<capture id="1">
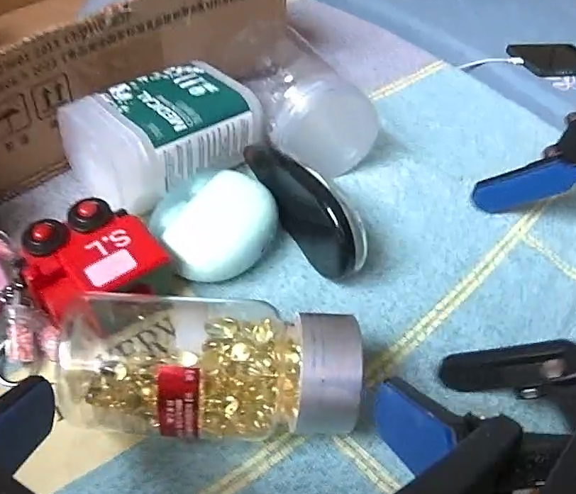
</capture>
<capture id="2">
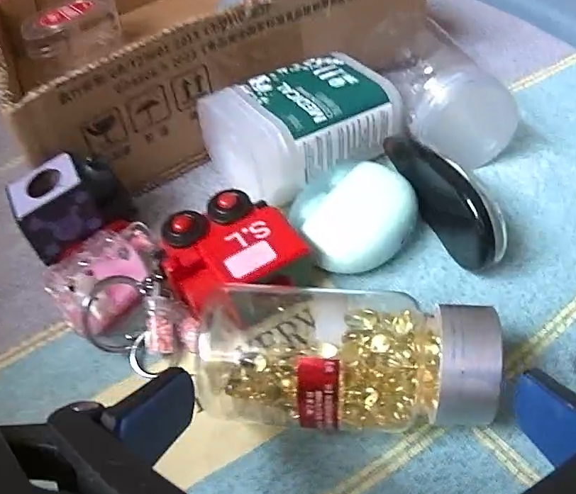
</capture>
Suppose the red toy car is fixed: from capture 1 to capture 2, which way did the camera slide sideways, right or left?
left
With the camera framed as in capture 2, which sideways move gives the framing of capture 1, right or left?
right
